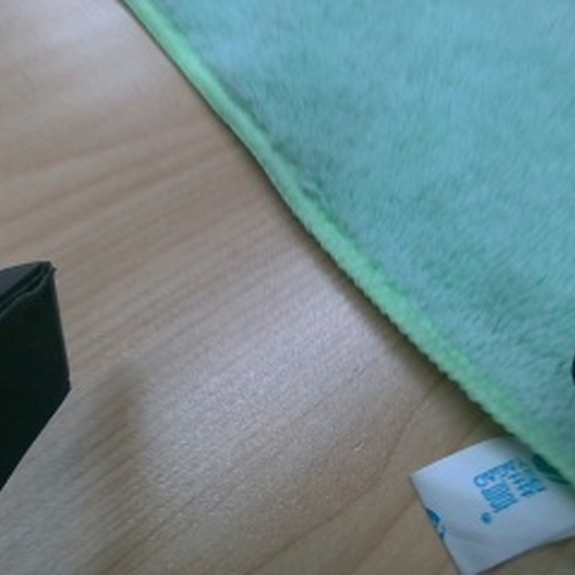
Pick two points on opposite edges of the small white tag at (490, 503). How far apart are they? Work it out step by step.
Actual span ~ 2.7 cm
Edge pixels: (438, 525), (560, 476)
Span in pixels = sqrt((560 - 438)**2 + (525 - 476)**2) = 131 px
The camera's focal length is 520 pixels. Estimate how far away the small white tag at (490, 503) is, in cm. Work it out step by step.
Depth = focal length * actual span / span in pixels = 520 * 2.7 / 131 = 10.7 cm
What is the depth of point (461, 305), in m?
0.122
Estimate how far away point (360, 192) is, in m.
0.135
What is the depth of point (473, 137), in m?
0.143
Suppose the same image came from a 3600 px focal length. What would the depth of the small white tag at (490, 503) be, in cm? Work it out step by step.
Depth = focal length * actual span / span in pixels = 3600 * 2.7 / 131 = 74.2 cm
